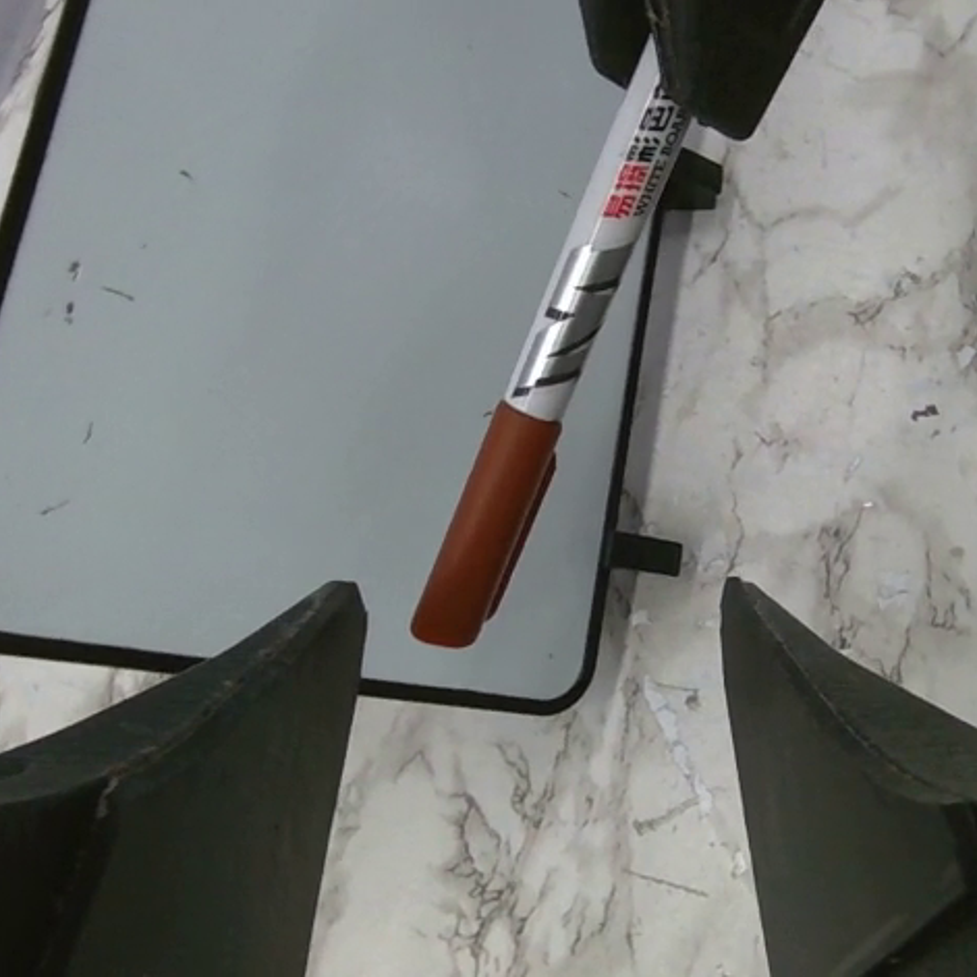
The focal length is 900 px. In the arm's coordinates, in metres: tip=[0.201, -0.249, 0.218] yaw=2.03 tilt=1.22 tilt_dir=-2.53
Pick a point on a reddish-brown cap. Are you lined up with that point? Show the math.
Reddish-brown cap: at (490, 525)
Spot straight below the gripper: (766, 703)
Offset right in the picture ≈ -0.003 m
Offset up in the picture ≈ 0.010 m
Picture right, in the arm's axes = (cos(yaw), sin(yaw)) = (cos(2.03), sin(2.03)) = (-0.443, 0.896)
Picture up, in the arm's axes = (-sin(yaw), cos(yaw)) = (-0.896, -0.443)
Move = offset right · picture right + offset up · picture up = -0.003 · (-0.443, 0.896) + 0.010 · (-0.896, -0.443) = (-0.008, -0.007) m
Goal = tip + move = (0.201, -0.249) + (-0.008, -0.007) = (0.193, -0.256) m
Distance to move = √((-0.008)² + (-0.007)²) = 0.011 m
Lined up (within 0.02 m)? 0.011 < 0.02, so yes
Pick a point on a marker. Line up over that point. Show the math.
Marker: at (583, 293)
Spot straight below the gripper: (766, 703)
Offset right in the picture ≈ 0.018 m, after correcting for the viewing angle (in raw pixels, the point is left of the landing spot)
Offset up in the picture ≈ 0.040 m
Picture right, in the arm's axes = (cos(yaw), sin(yaw)) = (cos(2.03), sin(2.03)) = (-0.443, 0.896)
Picture up, in the arm's axes = (-sin(yaw), cos(yaw)) = (-0.896, -0.443)
Move = offset right · picture right + offset up · picture up = 0.018 · (-0.443, 0.896) + 0.040 · (-0.896, -0.443) = (-0.044, -0.002) m
Goal = tip + move = (0.201, -0.249) + (-0.044, -0.002) = (0.157, -0.251) m
Distance to move = √((-0.044)² + (-0.002)²) = 0.044 m
Lined up to begin with (within 0.02 m)? 0.044 ≥ 0.02, so no
